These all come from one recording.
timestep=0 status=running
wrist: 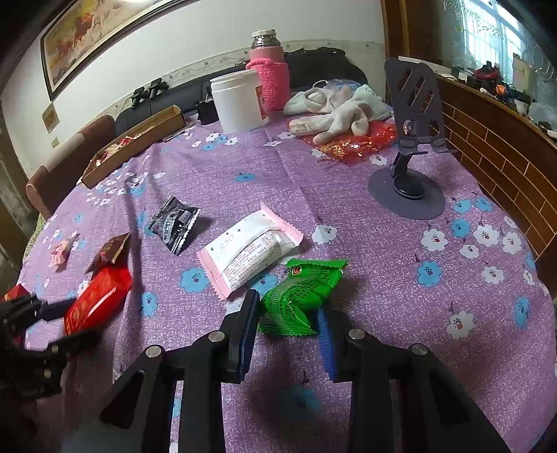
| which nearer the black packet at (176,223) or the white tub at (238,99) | the black packet |
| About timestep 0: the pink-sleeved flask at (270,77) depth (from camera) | 319 millimeters |
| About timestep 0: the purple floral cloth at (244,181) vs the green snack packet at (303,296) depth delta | 112 millimeters |
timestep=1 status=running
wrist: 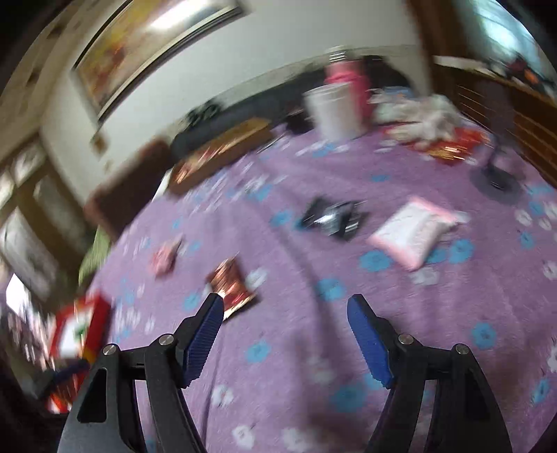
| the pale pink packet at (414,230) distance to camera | 157 millimeters |
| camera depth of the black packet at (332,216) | 203 millimeters |
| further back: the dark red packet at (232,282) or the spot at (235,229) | the spot at (235,229) |
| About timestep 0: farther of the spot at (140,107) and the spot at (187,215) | the spot at (140,107) |
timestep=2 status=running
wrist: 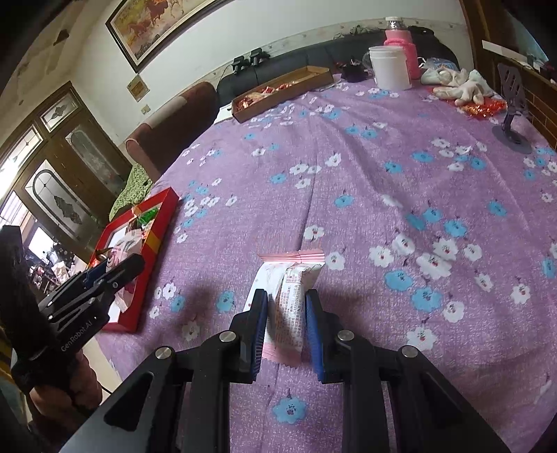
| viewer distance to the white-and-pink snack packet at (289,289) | 116 millimeters |
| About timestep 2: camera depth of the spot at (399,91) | 328 millimeters |
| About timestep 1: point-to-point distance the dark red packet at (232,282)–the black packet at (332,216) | 116 millimeters |
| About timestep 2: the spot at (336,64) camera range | 1019 millimeters |
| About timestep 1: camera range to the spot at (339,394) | 105 millimeters |
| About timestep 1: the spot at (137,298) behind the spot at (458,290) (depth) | 138 millimeters |
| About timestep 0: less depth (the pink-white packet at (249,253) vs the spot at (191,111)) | the pink-white packet at (249,253) |
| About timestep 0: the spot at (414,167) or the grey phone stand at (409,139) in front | the grey phone stand at (409,139) |
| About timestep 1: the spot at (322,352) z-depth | 130 millimeters |
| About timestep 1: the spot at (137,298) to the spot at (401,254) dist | 336 millimeters |
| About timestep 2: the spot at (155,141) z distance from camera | 1159 millimeters |
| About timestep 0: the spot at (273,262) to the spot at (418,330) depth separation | 47 millimeters |
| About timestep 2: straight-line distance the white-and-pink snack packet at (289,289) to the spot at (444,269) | 112 millimeters |
